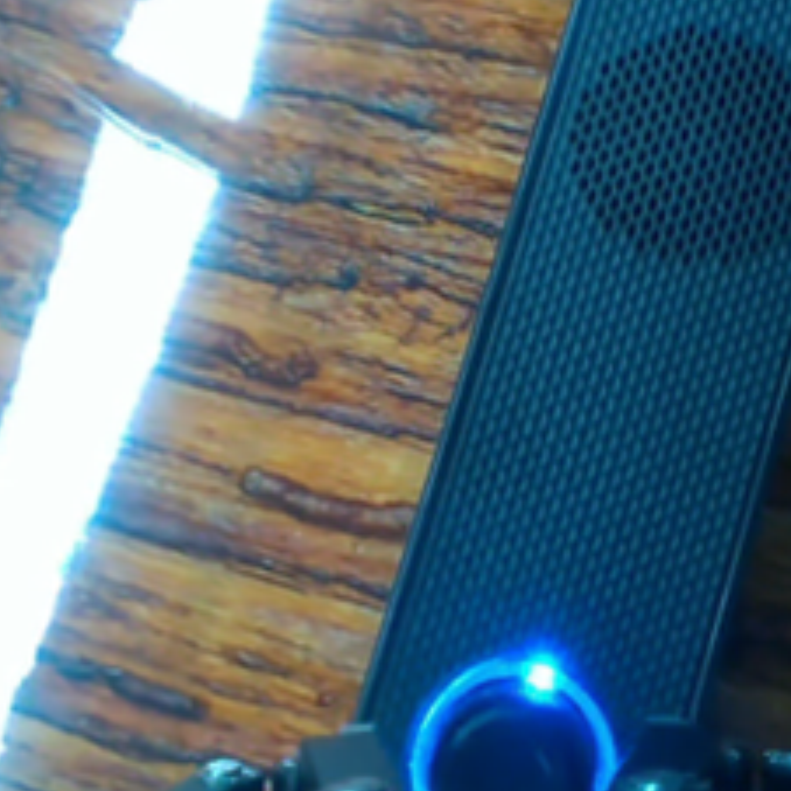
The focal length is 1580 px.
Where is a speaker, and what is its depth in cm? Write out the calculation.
Location: (729, 33)
Endpoints: (480, 316), (785, 408)
Size in the image = sqrt((785 - 480)**2 + (408 - 316)**2) = 319 px
Physical size ~ 5.6 cm
Distance from the camera = focal length * physical size / size in the image = 1580 * 5.6 / 319 = 27.7 cm
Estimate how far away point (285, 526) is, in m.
0.35
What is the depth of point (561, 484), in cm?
27.7
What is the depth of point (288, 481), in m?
0.35
